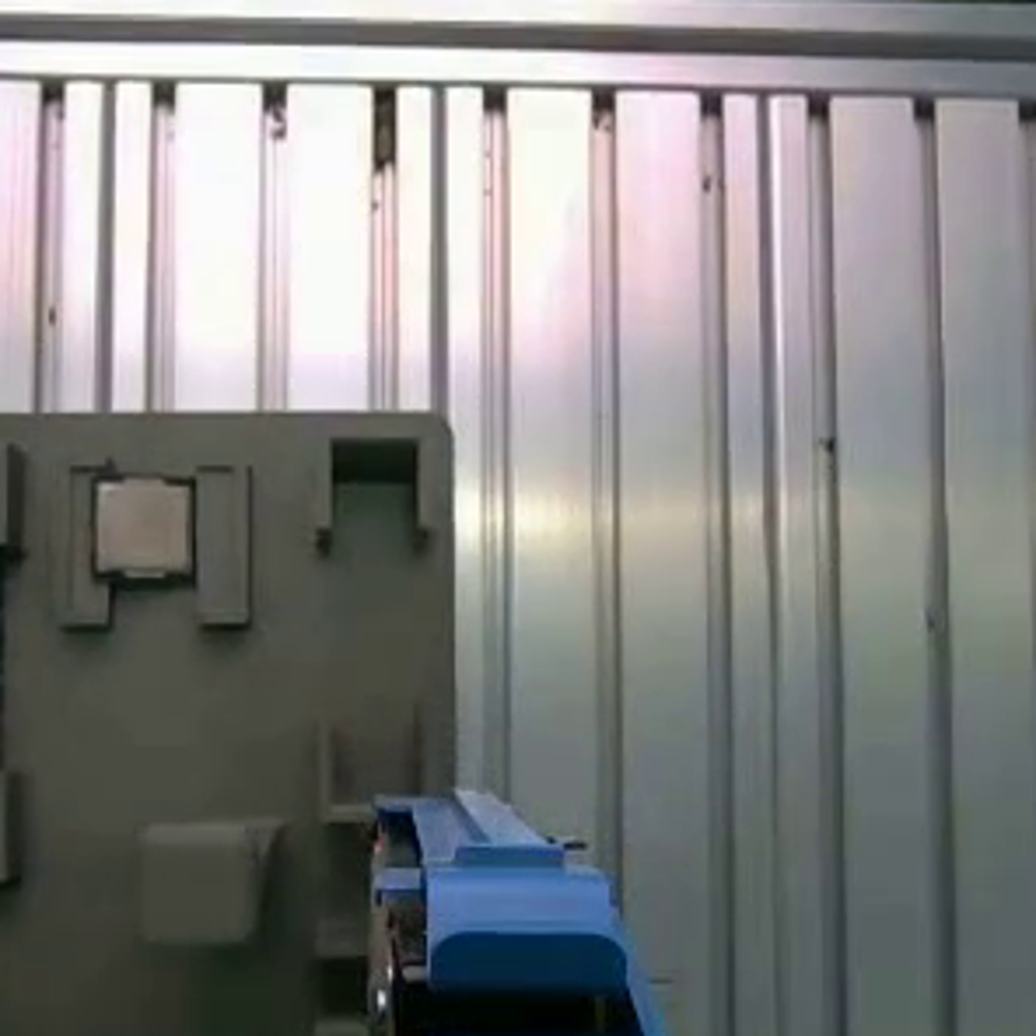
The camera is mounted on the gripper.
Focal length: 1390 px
If you rescaled a life-size picture of the grey fixture plate at column 152, row 743 to the real size of the small square chip at column 138, row 526, would it get bigger?
(A) no
(B) yes
A
Suppose a drawer is sized exactly for the small square chip at column 138, row 526. Could the grey fixture plate at column 152, row 743 go in it?
(A) yes
(B) no
B
